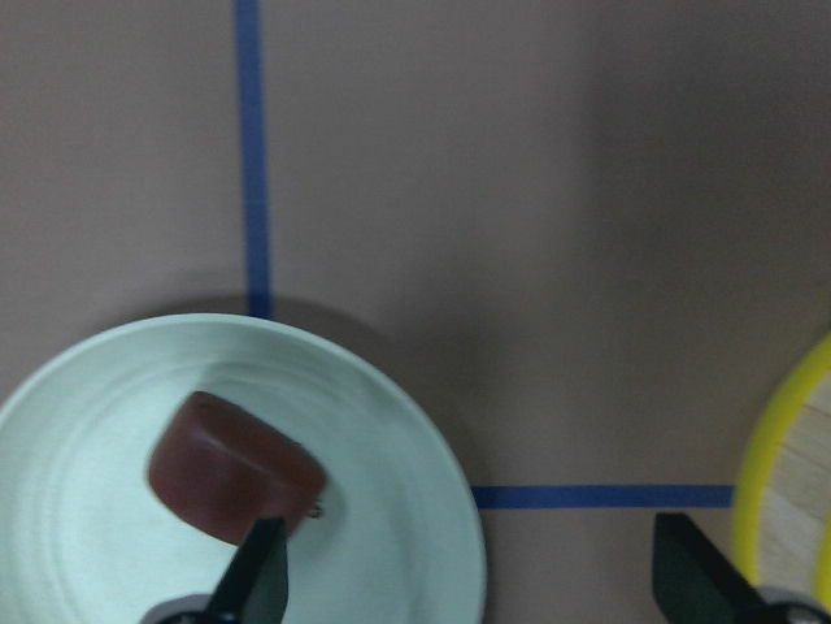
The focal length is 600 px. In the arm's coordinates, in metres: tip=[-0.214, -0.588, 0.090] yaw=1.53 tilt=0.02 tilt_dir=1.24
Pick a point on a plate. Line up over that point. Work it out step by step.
Plate: at (94, 551)
Spot straight below the gripper: (449, 450)
Offset right in the picture ≈ -0.147 m
Offset up in the picture ≈ -0.049 m
Picture right, in the arm's axes = (cos(yaw), sin(yaw)) = (cos(1.53), sin(1.53)) = (0.041, 0.999)
Picture up, in the arm's axes = (-sin(yaw), cos(yaw)) = (-0.999, 0.041)
Move = offset right * picture right + offset up * picture up = -0.147 * (0.041, 0.999) + (-0.049) * (-0.999, 0.041) = (0.043, -0.149) m
New position = tip + move = (-0.214, -0.588) + (0.043, -0.149) = (-0.171, -0.737) m
Length of the move = sqrt(0.043^2 + (-0.149)^2) = 0.155 m
Lined up before moving (within 0.02 m)? 0.155 >= 0.02, so no
